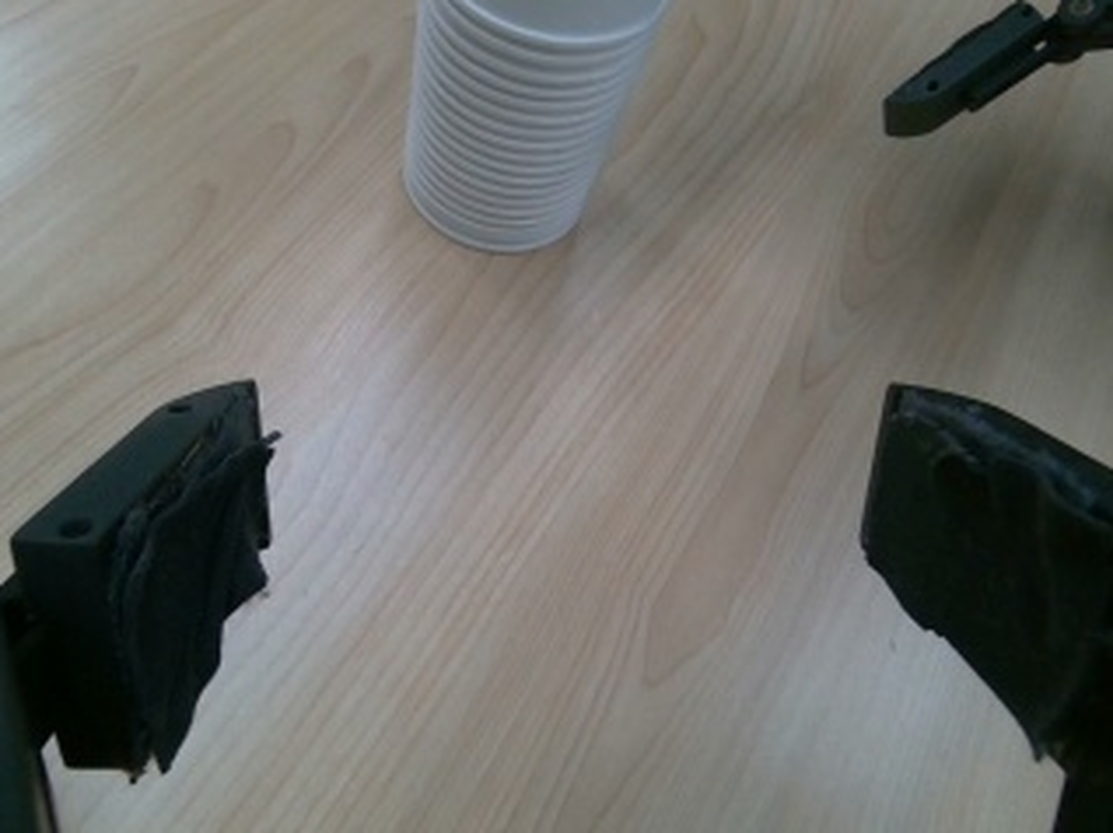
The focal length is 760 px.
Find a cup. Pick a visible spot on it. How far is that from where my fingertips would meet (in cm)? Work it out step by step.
Where the fingertips would meet: at (554, 463), depth ≈ 11.4 cm
Cup: at (530, 57), depth ≈ 21.1 cm
Ahead = object depth − fingertip depth = 21.1 − 11.4 = 9.7 cm
Right of the fingertips ≈ 0.2 cm
Down from the fingertips ≈ -10.6 cm
Total distance = √(ahead² + right² + down²) = √(9.7² + 0.2² + (-10.6)²) = 14.4 cm
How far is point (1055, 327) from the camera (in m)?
0.319
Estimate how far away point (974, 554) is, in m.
0.079
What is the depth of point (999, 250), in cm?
33.3
